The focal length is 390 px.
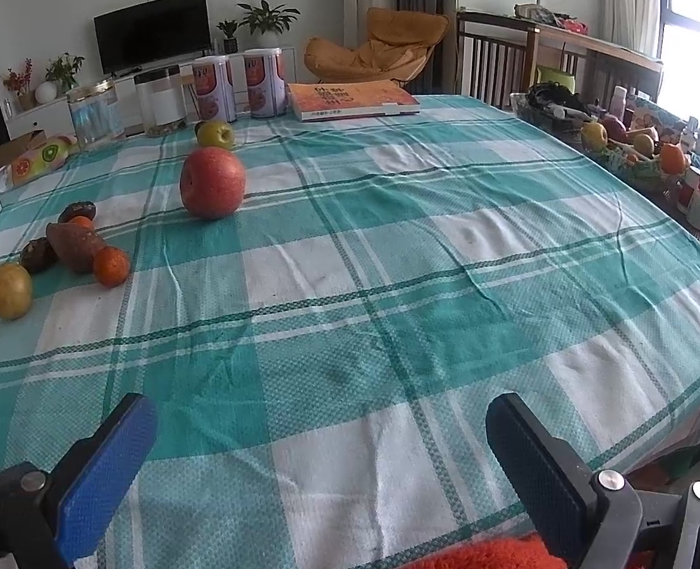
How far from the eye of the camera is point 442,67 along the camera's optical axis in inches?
89.15

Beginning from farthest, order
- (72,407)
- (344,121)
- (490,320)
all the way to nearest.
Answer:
(344,121) → (490,320) → (72,407)

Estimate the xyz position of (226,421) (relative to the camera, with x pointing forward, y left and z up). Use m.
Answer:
(0.194, 0.066, -0.074)

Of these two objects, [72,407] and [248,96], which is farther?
[248,96]

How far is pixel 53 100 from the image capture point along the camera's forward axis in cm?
203.8

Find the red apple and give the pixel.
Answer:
(213, 182)

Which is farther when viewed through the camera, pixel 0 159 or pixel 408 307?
pixel 0 159

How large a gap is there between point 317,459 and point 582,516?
142 mm

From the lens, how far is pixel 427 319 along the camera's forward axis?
0.25m

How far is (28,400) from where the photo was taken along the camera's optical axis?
0.18 meters

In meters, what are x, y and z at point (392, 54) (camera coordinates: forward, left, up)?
(1.854, -0.252, 1.248)

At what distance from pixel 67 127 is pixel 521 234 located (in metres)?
3.15

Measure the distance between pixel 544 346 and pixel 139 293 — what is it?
11.66 inches

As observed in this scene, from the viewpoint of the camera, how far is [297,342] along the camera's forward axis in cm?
23.9

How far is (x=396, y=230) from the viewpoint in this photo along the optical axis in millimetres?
335

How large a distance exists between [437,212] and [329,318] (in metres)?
0.17

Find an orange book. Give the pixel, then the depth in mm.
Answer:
(352, 100), 598 mm

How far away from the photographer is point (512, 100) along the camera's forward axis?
2.778ft

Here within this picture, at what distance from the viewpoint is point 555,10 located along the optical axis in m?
2.09
